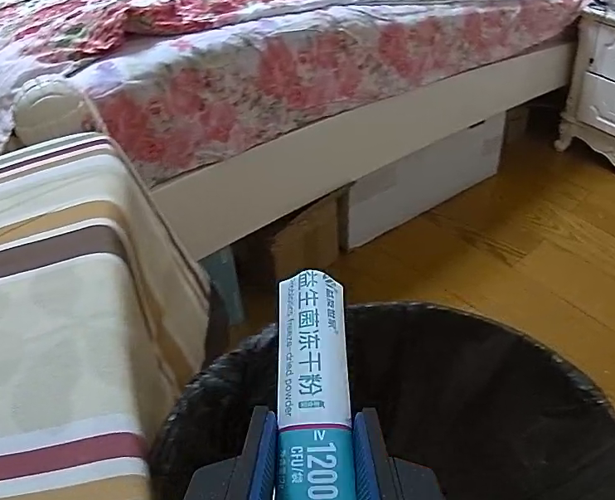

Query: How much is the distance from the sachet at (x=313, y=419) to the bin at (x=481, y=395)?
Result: 0.236 metres.
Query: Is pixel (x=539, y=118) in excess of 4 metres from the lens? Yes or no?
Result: No.
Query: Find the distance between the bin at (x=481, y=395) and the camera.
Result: 0.314 metres.
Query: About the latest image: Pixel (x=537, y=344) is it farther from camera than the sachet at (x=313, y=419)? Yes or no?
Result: Yes.
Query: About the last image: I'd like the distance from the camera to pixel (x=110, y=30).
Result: 0.669 metres.
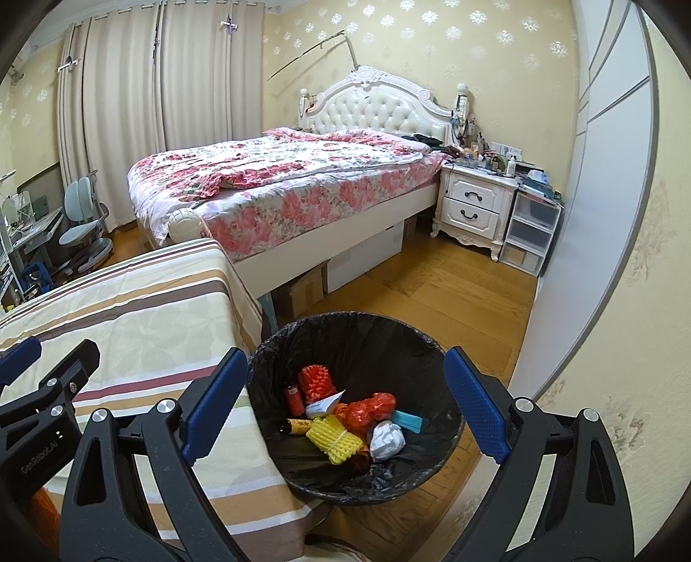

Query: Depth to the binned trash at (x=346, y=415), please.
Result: 0.350 metres.
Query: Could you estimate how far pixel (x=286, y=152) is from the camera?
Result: 1.256 metres.
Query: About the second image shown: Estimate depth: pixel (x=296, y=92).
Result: 2.637 metres.
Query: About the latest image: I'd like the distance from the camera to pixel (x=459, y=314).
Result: 1.233 metres.
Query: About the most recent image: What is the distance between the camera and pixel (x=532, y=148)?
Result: 1.455 metres.
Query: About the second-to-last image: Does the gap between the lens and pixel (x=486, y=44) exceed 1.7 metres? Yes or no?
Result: No.
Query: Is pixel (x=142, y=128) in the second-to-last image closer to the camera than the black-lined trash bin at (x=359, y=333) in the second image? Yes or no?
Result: No.
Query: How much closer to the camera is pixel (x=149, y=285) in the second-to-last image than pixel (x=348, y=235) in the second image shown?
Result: 0.821 metres.
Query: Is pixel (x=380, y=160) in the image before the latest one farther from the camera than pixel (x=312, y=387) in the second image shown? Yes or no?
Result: Yes.
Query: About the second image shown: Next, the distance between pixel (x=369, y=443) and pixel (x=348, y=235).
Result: 0.968 metres.
